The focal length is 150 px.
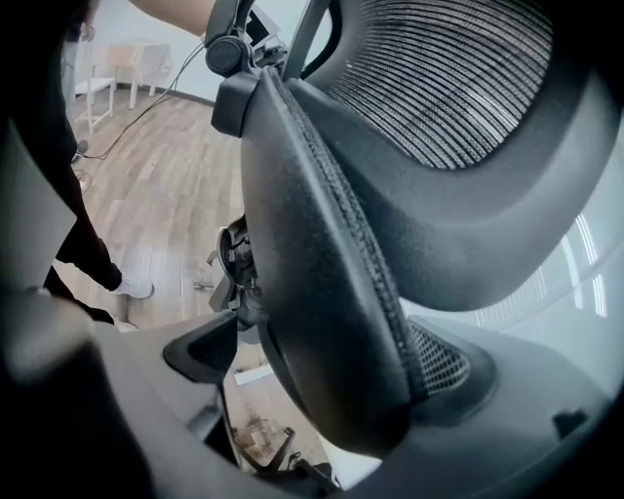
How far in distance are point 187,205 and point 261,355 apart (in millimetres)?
1100

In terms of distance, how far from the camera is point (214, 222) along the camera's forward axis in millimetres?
915

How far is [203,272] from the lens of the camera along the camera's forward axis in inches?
29.57

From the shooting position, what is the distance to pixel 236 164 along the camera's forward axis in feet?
4.128

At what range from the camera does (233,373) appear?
0.597 meters

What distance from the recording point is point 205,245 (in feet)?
2.682

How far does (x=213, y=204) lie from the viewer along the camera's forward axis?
95.6cm

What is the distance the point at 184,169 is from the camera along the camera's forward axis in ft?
2.892

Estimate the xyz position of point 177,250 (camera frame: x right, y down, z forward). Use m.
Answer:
(-0.806, 0.020, 0.692)

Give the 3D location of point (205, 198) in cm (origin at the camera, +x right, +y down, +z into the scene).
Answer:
(-81.3, -37.0, 92.9)

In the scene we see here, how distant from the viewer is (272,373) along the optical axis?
682mm

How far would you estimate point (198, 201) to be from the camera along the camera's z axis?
0.885 meters

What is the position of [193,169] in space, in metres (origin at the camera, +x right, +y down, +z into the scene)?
(-0.998, -0.653, 0.936)
